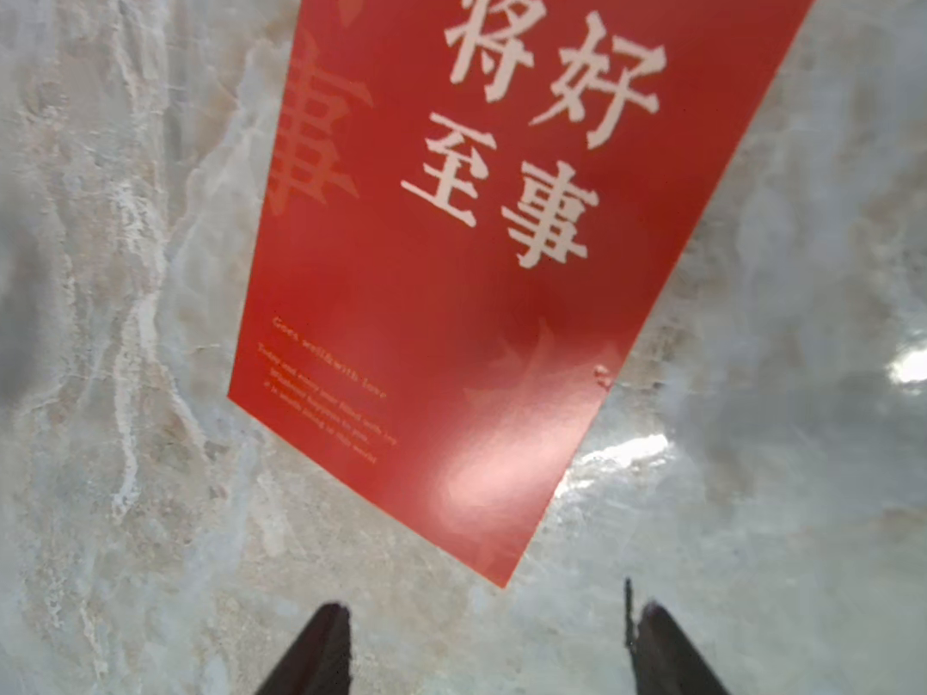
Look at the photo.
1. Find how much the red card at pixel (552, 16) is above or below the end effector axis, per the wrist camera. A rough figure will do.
85 mm up
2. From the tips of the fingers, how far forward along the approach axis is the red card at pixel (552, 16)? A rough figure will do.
around 61 mm
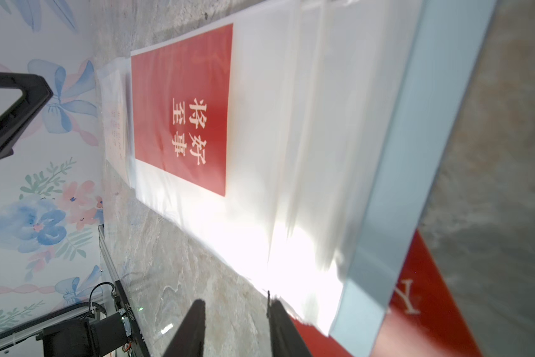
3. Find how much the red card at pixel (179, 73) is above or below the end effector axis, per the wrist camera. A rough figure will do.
89 mm up
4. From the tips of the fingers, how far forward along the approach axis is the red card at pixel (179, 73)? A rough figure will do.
around 117 mm
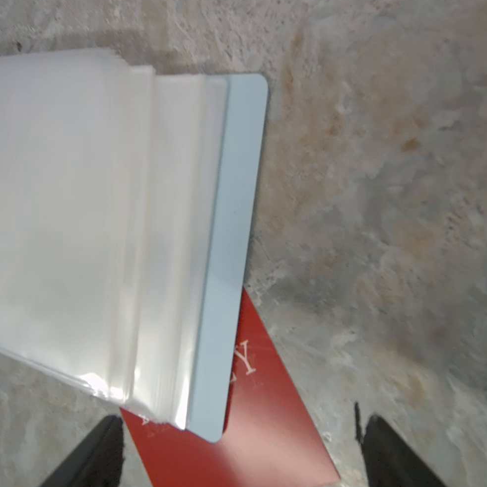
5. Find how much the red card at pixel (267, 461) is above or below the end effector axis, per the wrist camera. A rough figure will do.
55 mm down
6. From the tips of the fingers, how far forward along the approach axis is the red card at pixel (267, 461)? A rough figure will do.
around 27 mm
